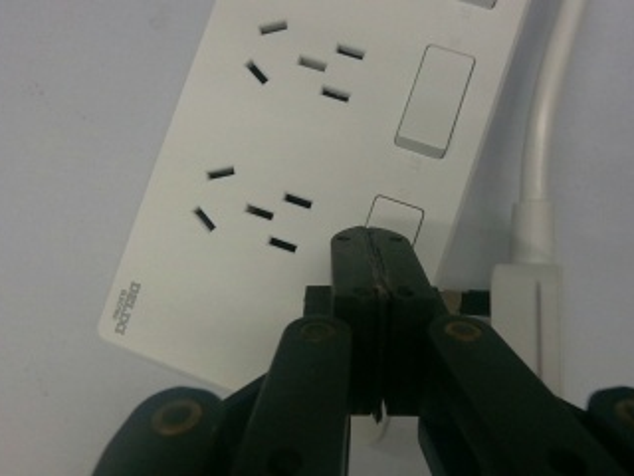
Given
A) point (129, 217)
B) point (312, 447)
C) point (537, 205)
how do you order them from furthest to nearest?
point (129, 217)
point (537, 205)
point (312, 447)

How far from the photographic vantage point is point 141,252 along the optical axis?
12.3 cm

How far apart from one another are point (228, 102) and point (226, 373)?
7.6 cm

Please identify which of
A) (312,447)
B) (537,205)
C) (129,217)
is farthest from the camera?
(129,217)

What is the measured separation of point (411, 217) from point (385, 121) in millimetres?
27

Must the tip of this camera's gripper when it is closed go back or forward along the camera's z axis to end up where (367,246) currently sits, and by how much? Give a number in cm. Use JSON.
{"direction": "back", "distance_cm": 2.2}

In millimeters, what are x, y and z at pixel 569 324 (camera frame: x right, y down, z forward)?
(78, 27, 130)

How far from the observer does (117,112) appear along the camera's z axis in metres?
0.154

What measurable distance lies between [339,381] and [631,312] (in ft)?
0.380

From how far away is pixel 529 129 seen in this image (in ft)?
0.384

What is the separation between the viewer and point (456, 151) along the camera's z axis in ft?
0.373

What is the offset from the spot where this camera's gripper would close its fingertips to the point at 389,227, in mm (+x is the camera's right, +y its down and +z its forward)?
(8, -9, 2)

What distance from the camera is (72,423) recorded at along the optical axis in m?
0.147

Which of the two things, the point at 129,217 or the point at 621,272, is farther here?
the point at 129,217

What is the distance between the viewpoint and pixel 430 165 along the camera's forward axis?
0.375 ft

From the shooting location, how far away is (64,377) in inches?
5.85

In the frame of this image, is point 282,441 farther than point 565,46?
No

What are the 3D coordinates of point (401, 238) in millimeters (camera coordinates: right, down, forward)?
(21, 0, 106)

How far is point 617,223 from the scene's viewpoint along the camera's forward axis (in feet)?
0.428

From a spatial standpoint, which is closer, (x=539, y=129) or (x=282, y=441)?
(x=282, y=441)

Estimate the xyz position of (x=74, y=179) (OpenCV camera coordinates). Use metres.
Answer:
(-0.086, -0.021, 0.154)

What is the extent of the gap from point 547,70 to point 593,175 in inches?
1.52

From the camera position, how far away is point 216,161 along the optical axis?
0.122 metres

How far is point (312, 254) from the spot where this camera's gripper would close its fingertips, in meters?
0.014

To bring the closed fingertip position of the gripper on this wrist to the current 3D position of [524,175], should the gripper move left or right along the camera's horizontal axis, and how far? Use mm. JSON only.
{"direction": "right", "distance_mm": 45}

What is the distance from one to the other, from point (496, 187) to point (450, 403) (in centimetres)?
9.3

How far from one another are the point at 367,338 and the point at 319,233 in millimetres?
47
